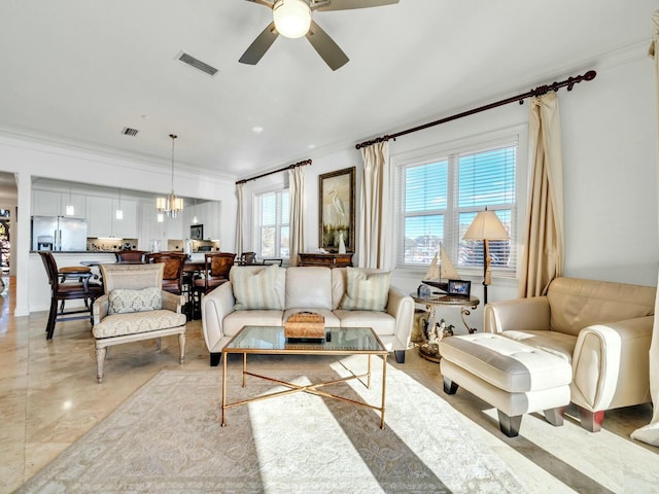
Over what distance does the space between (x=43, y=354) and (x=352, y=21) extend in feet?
13.6

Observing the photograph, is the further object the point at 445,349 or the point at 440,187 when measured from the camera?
the point at 440,187

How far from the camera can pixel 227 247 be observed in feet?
23.4

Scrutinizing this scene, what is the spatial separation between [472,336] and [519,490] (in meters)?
1.03

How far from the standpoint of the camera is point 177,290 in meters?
4.22

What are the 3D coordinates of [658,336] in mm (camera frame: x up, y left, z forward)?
(-514, -1899, 1765)

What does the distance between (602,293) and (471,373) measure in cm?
127

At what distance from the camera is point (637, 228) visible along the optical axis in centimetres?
251

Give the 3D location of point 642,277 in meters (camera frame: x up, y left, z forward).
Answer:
(-0.25, -2.55, 2.49)

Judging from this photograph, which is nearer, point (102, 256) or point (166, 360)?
point (166, 360)

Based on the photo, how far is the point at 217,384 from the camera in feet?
7.85

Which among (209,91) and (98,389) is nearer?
(98,389)

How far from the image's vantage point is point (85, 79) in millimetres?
3125

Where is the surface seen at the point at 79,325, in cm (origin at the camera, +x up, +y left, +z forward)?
(-107, 338, 414)

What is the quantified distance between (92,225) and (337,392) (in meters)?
7.58

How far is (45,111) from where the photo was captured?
388 cm

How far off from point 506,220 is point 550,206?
1.74 feet

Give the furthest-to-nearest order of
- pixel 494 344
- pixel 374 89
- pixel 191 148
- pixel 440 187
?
pixel 191 148 → pixel 440 187 → pixel 374 89 → pixel 494 344

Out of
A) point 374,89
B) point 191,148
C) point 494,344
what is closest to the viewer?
point 494,344

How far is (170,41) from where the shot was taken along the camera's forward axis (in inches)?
99.8

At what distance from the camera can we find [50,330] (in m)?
3.54

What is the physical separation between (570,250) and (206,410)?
3.33 metres

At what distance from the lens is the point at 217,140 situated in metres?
4.91
